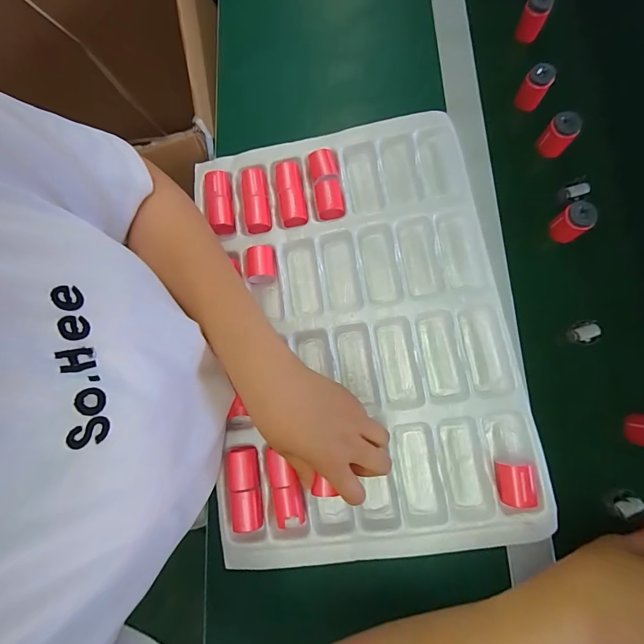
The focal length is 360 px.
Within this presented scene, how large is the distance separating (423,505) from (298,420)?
16.5 cm

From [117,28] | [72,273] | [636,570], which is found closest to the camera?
[72,273]

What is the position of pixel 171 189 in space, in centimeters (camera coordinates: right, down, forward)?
(-14.4, -12.6, 33.2)

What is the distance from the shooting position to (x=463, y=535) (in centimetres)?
34.1

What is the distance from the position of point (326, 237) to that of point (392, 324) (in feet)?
0.412

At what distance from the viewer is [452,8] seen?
452 mm

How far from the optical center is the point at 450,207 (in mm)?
392

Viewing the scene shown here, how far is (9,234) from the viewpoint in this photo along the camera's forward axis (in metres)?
0.181

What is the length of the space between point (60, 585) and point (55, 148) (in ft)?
0.868

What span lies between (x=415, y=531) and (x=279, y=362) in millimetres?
206

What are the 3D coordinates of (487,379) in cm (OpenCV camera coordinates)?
(17.1, 5.9, 37.5)

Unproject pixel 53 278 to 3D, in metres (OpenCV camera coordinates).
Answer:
(-0.148, -0.024, 0.192)

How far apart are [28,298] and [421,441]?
0.343 m

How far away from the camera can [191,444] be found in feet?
0.890

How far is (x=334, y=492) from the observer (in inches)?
13.65

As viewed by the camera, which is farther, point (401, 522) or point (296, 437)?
point (401, 522)

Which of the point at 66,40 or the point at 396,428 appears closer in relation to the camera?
the point at 396,428

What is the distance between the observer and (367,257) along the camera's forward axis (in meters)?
0.427

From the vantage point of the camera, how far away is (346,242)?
0.412m

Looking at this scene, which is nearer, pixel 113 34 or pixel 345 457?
pixel 345 457

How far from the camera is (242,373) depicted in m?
0.308

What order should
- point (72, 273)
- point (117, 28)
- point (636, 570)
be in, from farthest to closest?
point (117, 28) > point (636, 570) > point (72, 273)

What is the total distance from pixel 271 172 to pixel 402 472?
0.368 meters
